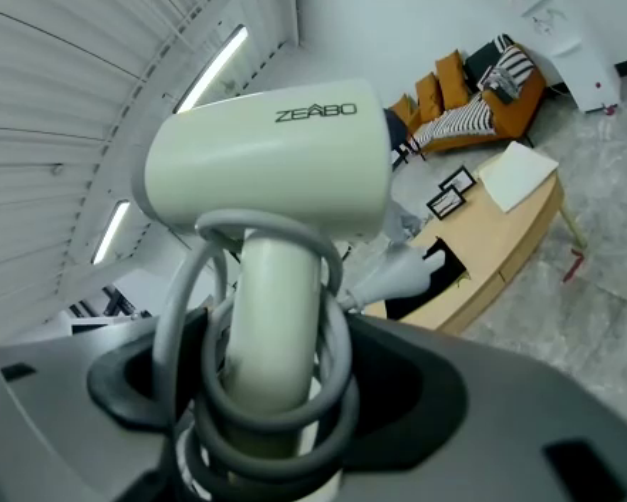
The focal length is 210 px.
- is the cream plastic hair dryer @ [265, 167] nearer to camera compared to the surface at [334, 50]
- yep
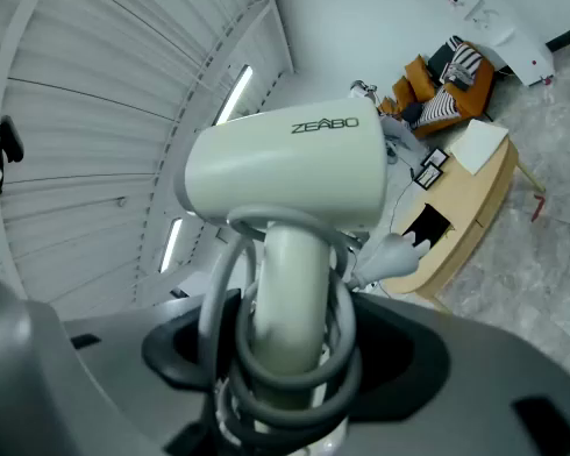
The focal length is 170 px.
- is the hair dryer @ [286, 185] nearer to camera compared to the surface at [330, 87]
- yep
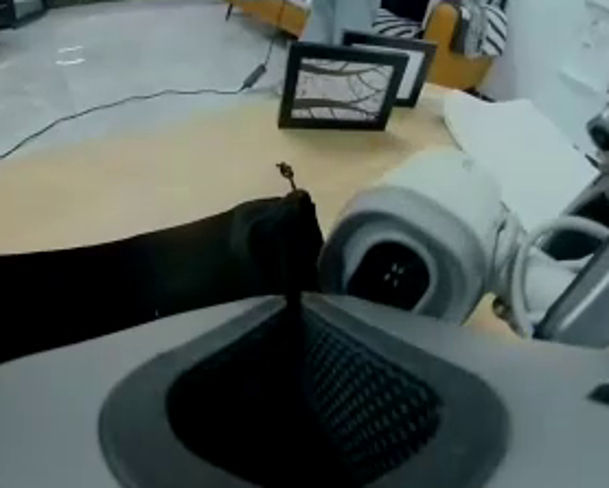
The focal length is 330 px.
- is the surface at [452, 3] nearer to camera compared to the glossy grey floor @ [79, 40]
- yep
